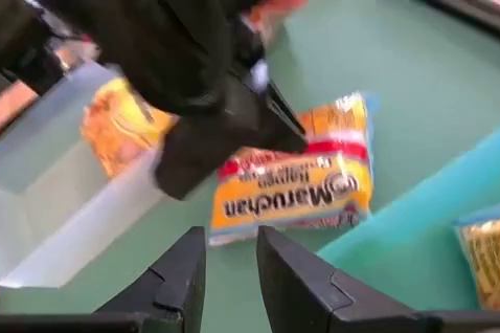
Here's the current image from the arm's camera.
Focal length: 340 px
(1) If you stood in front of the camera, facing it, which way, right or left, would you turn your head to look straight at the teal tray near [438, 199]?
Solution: Left
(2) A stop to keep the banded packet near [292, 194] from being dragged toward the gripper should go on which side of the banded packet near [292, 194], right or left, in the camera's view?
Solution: Left
